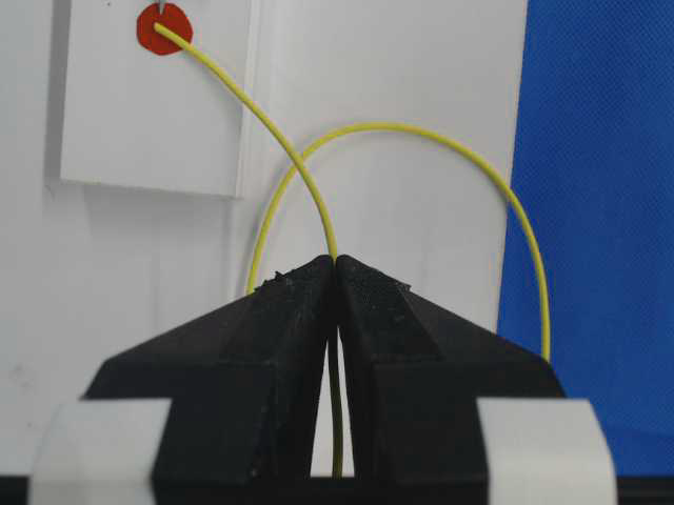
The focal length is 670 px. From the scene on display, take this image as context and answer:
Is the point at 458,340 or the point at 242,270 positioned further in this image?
the point at 242,270

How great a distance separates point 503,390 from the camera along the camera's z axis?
0.071 metres

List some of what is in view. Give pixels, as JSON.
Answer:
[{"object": "solder", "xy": [253, 105]}]

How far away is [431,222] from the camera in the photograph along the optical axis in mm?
222

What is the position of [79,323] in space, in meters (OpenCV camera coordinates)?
(-0.082, 0.025, 0.222)

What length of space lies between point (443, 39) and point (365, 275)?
0.370 ft

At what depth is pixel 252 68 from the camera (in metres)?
0.202

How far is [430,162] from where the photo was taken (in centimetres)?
22.0

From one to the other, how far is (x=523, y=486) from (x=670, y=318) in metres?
0.193

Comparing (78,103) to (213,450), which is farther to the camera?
(78,103)

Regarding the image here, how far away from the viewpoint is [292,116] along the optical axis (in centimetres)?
21.8

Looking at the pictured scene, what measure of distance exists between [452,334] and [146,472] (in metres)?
0.046

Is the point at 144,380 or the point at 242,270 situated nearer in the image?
the point at 144,380

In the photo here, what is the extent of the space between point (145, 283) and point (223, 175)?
0.159 feet

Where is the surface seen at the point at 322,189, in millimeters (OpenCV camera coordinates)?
(-1, -19, 220)

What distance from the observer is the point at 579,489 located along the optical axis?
61 millimetres

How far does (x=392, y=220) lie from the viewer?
22.1 cm

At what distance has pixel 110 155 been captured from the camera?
201 millimetres
